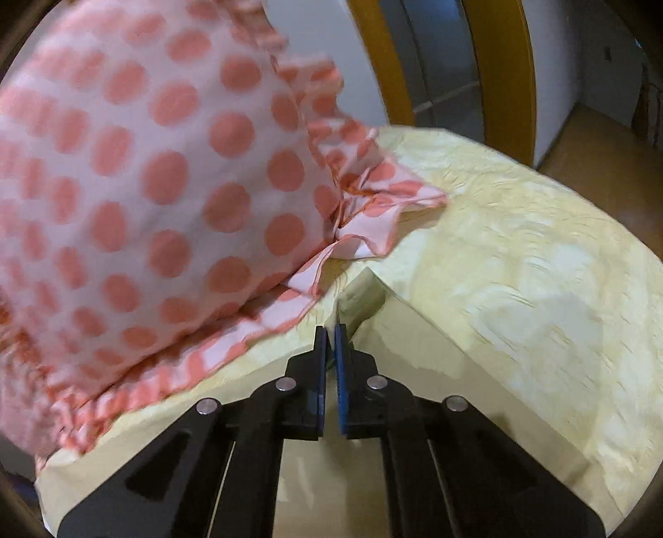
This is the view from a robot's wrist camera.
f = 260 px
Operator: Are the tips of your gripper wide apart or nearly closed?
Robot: Nearly closed
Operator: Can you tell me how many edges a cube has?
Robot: Twelve edges
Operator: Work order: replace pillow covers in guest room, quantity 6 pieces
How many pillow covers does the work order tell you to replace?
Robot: 6 pieces
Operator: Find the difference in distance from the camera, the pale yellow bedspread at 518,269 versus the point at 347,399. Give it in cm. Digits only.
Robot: 2.8
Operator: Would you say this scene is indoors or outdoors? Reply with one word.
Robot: Indoors
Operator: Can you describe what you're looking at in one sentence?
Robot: My black gripper is over a beige cloth on a pale yellow covered surface, beside a pink polka-dot pillow with a ruffled edge.
